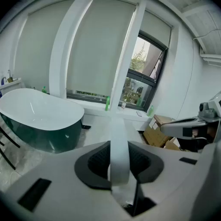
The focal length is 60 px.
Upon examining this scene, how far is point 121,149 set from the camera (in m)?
0.089

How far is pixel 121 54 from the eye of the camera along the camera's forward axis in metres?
0.744

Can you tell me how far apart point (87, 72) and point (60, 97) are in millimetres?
544

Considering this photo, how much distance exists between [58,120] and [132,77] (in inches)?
51.04

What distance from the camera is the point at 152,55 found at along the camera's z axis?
1.006 metres

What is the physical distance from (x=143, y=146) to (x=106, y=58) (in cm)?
106.5

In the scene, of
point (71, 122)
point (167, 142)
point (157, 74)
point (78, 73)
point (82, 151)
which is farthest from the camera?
point (157, 74)

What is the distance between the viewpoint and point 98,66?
83.2cm

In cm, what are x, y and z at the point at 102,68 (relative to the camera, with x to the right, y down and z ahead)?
(-11.8, -61.5, 84.5)

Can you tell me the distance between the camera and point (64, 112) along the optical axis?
0.776 m

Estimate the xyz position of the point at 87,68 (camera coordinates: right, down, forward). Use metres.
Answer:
(-0.344, -0.614, 0.829)

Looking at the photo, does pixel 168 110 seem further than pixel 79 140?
Yes

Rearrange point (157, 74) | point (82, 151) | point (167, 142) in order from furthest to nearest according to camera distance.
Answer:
point (157, 74) > point (167, 142) > point (82, 151)

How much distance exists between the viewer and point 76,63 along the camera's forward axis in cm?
77.7

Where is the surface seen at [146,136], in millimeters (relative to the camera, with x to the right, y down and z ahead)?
(681, 504, 1104)

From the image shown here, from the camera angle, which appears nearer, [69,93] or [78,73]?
[78,73]

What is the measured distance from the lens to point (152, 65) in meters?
1.097

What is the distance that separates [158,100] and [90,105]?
1218 millimetres

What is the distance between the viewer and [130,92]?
1366 millimetres

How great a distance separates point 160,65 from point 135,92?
773mm

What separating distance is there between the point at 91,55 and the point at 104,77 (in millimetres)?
376

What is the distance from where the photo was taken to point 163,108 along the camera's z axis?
0.991 m
